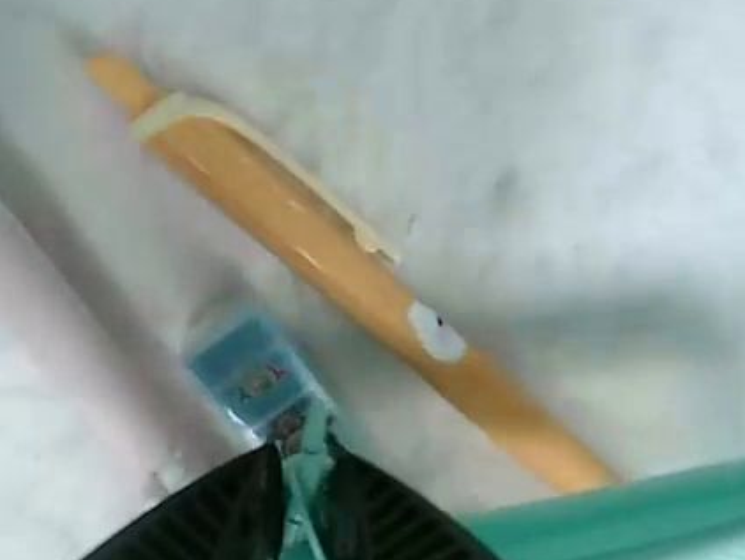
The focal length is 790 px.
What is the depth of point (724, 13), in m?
0.154
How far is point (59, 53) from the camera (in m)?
0.129
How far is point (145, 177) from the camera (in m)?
0.138
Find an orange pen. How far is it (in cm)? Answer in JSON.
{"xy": [221, 154], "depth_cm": 13.2}
